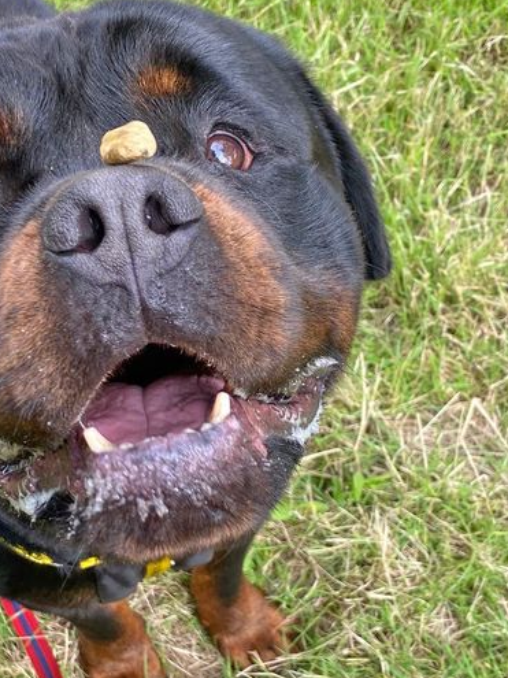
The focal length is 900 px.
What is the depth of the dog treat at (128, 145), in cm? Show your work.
Opposite edges: (99, 145), (157, 145)
Real size ~ 2.3 cm
Apparent size = 157 - 99 = 58 px
Depth = focal length * real size / apparent size = 900 * 2.3 / 58 = 35.7 cm
